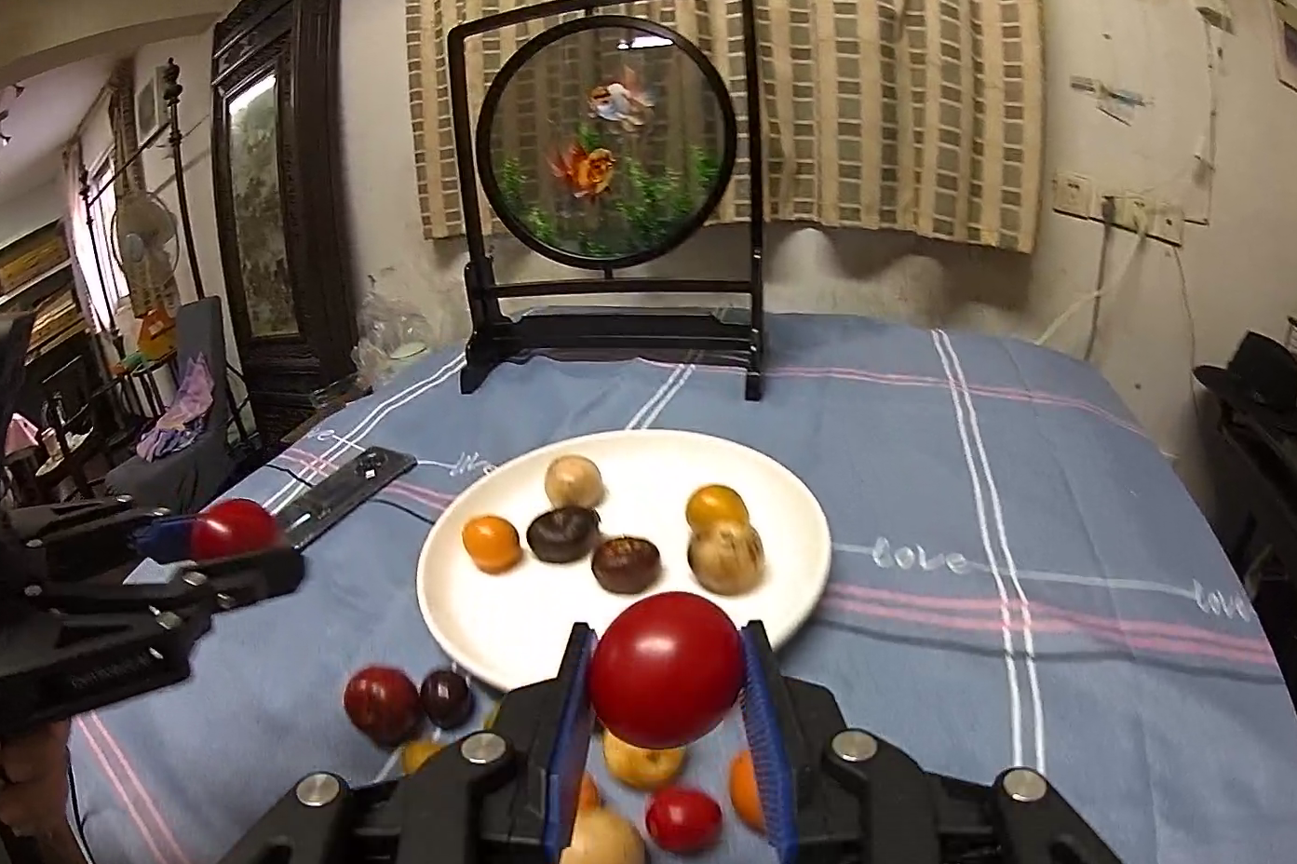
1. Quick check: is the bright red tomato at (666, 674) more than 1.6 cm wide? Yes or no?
yes
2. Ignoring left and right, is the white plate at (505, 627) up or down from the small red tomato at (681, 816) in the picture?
up
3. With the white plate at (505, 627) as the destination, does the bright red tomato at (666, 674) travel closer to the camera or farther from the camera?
farther
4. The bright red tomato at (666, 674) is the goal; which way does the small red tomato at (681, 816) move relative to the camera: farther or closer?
closer
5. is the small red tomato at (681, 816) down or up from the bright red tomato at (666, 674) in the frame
down
